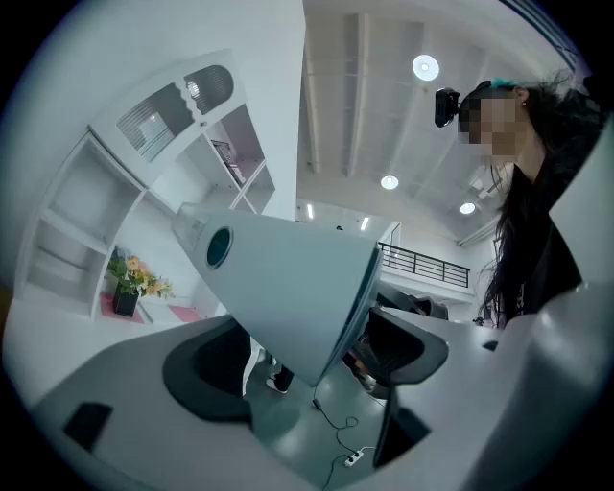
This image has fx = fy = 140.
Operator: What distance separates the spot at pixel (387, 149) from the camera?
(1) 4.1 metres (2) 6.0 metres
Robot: 1
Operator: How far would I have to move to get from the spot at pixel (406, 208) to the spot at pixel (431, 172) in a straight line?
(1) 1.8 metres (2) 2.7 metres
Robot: 1
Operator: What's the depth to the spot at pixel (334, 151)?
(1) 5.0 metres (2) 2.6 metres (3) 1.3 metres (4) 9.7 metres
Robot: 1
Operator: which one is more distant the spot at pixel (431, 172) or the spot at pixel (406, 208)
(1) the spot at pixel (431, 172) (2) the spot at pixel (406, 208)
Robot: 2
